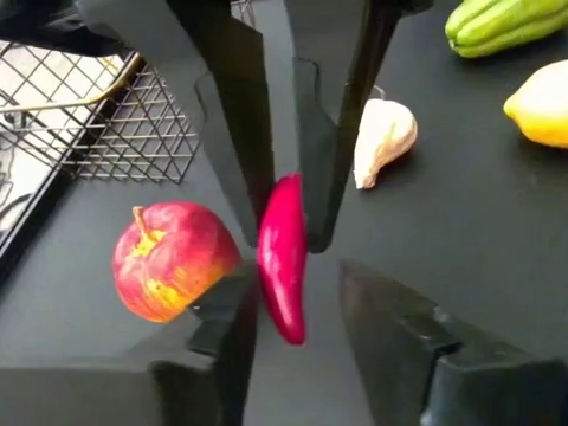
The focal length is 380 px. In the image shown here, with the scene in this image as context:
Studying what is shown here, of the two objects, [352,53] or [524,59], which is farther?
[524,59]

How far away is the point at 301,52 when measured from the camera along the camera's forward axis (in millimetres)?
89

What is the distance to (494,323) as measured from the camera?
0.216m

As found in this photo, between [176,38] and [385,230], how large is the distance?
20.9 cm

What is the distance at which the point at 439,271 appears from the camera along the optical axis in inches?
9.52

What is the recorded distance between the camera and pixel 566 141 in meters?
0.238

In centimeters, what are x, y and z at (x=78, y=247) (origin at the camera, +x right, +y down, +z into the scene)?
(-20.0, 3.4, 36.1)

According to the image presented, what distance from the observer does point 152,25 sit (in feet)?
0.301

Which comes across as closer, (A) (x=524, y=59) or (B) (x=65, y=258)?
(A) (x=524, y=59)

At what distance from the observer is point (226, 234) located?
24.1 cm

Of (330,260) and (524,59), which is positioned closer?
(330,260)

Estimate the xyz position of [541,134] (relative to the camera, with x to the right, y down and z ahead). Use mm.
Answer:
(159, -49, 245)

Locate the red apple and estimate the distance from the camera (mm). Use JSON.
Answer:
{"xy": [172, 260], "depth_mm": 208}

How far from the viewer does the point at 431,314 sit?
2.84 inches

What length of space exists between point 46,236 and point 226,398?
1.320 ft

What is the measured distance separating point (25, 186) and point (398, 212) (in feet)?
7.962

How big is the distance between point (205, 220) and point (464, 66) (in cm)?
25.6

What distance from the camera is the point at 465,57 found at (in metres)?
0.335
